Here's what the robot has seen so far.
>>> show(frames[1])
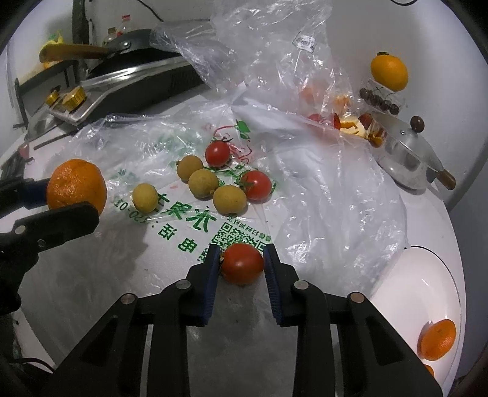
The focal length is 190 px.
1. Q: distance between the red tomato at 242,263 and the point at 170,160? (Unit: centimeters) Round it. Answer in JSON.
{"value_cm": 15}
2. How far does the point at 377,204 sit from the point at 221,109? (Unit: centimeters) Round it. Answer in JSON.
{"value_cm": 18}
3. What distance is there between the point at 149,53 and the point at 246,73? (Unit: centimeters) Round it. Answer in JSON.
{"value_cm": 23}
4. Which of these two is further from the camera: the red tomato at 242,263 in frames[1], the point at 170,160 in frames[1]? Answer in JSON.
{"value": "point at 170,160 in frames[1]"}
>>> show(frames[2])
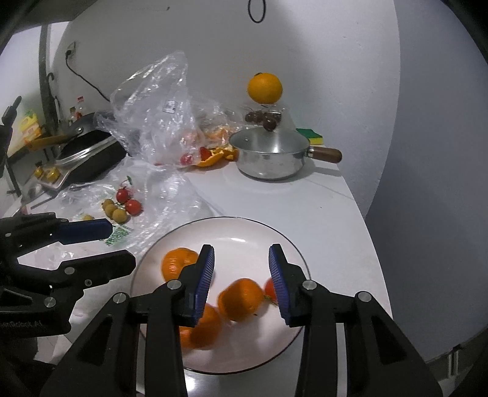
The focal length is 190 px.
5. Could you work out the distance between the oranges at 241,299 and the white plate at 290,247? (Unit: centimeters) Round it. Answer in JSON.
{"value_cm": 8}
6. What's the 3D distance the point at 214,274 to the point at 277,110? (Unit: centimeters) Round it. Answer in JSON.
{"value_cm": 43}
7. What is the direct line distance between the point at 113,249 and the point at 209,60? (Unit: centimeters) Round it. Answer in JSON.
{"value_cm": 60}
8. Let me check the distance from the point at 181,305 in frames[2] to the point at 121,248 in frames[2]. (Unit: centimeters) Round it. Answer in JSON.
{"value_cm": 22}
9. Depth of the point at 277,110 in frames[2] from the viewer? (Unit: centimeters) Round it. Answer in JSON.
{"value_cm": 46}
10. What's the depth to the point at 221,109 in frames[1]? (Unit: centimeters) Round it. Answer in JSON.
{"value_cm": 19}
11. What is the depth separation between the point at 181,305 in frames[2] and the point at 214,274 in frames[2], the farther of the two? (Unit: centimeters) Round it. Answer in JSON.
{"value_cm": 13}
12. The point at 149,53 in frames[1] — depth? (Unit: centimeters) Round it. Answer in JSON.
{"value_cm": 27}
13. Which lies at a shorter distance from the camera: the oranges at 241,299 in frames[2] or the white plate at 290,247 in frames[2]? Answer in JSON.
{"value": "oranges"}
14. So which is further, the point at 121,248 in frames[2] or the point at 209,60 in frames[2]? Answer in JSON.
{"value": "point at 209,60 in frames[2]"}
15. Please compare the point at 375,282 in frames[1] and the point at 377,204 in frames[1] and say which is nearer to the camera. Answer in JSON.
{"value": "point at 375,282 in frames[1]"}
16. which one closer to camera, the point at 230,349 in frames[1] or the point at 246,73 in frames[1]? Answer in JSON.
{"value": "point at 230,349 in frames[1]"}
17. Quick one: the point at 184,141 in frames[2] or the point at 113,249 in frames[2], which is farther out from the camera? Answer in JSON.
{"value": "point at 184,141 in frames[2]"}
